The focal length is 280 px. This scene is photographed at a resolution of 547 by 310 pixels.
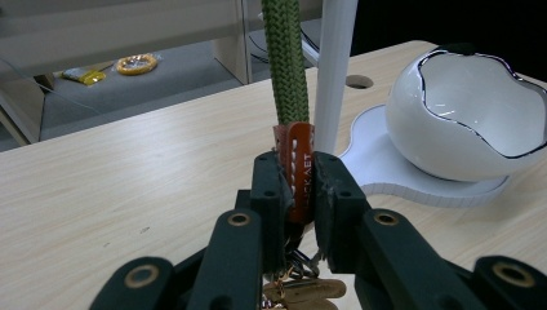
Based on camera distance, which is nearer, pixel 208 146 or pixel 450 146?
pixel 450 146

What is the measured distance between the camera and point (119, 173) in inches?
12.08

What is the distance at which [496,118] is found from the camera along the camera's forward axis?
0.941ft

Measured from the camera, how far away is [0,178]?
303mm

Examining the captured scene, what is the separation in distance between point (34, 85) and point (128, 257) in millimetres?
1979

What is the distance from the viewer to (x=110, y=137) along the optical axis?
0.358 meters

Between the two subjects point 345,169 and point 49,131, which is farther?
point 49,131

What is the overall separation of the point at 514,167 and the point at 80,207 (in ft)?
1.274

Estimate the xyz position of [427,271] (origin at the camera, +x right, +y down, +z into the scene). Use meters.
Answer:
(0.030, 0.022, 0.054)

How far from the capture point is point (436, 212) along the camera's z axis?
26.4 centimetres

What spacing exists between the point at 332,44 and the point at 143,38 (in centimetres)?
144.1

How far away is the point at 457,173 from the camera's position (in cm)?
24.2

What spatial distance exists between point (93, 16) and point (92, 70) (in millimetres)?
928

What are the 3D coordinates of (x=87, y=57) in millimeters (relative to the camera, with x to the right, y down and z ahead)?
(-860, -451, 1281)

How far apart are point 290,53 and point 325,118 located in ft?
0.411

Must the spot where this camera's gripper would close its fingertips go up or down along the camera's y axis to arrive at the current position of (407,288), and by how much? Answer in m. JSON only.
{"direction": "down", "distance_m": 0.017}

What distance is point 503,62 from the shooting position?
27.3cm

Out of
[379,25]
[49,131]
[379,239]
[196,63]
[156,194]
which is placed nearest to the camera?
[379,239]

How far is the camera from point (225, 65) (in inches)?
80.31

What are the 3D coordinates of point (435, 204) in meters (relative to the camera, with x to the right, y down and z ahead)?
(0.155, 0.047, 0.267)

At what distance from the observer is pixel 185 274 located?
66 millimetres

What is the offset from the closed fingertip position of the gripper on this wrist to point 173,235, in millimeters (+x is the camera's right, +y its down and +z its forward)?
(-97, 63, 132)

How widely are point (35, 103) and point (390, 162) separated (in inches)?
77.21

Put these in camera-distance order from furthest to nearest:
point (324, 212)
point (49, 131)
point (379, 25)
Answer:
1. point (49, 131)
2. point (379, 25)
3. point (324, 212)

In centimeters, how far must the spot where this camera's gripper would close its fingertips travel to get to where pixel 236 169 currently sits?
20.2

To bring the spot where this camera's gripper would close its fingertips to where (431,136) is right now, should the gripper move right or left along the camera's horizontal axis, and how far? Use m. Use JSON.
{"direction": "right", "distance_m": 0.122}

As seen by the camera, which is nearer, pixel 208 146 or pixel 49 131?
pixel 208 146
